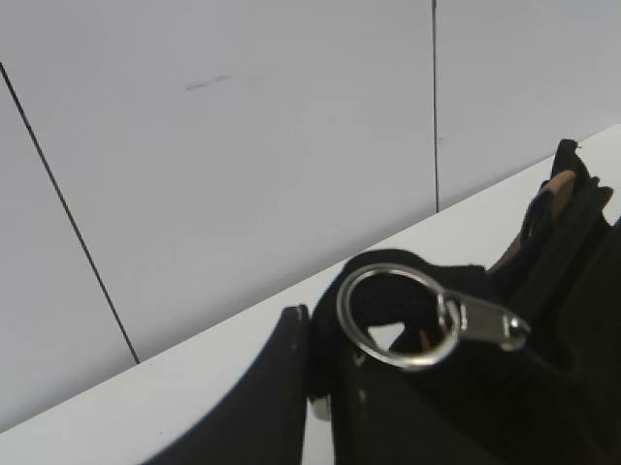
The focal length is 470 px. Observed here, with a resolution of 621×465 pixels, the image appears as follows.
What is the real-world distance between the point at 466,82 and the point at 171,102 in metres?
0.407

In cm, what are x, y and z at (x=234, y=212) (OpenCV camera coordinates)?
(-9.3, -0.8, 55.6)

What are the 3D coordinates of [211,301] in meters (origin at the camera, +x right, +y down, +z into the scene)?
(-0.126, 0.102, 0.588)

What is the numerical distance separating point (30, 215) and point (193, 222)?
0.510 ft

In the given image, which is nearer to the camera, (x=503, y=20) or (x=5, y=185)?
(x=5, y=185)

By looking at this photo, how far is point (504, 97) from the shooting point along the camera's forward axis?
710 mm

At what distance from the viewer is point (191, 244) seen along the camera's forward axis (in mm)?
544

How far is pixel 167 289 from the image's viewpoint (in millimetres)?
548

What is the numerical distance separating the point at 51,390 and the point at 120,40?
1.223 ft

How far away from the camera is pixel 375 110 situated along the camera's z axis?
60.4 centimetres

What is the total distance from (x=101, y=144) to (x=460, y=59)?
460 millimetres

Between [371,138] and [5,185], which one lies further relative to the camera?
[371,138]

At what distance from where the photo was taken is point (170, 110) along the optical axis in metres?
0.472

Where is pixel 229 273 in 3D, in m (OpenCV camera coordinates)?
(-0.104, 0.067, 0.587)

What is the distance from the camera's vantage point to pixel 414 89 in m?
0.623

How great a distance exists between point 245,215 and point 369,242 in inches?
8.26

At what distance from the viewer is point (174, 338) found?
578 millimetres

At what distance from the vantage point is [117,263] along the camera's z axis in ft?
1.655

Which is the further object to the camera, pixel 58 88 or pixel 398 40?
pixel 398 40

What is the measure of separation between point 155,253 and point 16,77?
0.212 meters

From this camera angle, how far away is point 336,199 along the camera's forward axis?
62.9cm
